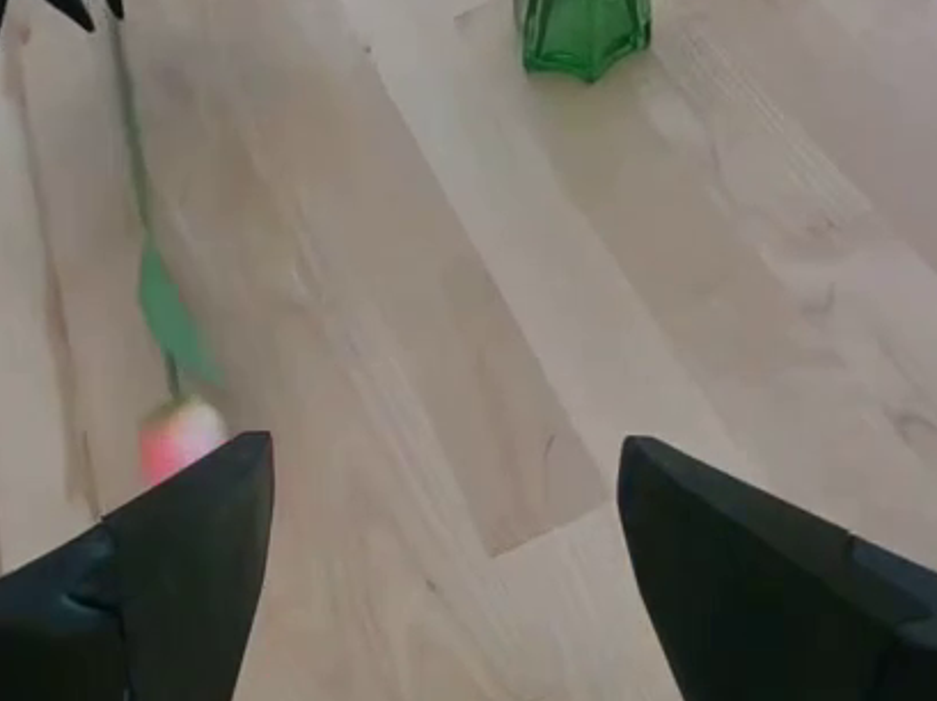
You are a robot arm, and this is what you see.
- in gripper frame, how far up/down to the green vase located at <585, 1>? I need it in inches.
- up by 3.1 inches
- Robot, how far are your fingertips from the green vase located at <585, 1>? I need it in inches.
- 11.3 inches
